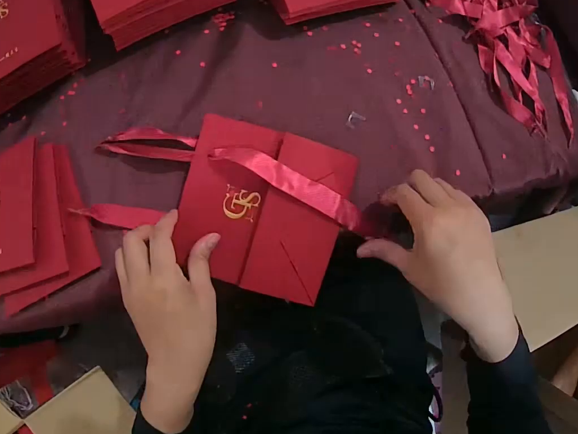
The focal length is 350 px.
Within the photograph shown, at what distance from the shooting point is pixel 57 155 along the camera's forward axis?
0.958ft

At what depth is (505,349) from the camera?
23.7 cm

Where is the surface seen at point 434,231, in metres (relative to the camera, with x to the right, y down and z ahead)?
(0.103, 0.008, 0.228)

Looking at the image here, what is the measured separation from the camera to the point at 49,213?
0.277m

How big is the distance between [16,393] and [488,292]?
5.502 ft

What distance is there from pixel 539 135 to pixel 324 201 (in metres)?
0.273

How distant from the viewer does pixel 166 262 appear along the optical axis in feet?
0.797

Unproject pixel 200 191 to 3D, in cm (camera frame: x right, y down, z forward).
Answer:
(-7.6, -2.3, 29.4)

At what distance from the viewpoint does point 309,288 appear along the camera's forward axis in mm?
301

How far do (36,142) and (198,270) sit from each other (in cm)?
23.2

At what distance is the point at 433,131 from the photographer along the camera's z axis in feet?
1.046

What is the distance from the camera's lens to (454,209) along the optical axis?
23.7 cm

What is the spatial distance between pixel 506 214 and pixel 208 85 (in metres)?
0.499

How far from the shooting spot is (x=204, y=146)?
0.288m

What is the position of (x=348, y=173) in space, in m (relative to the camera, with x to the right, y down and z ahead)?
(0.053, -0.039, 0.305)

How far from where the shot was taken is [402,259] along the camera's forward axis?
26.4 centimetres
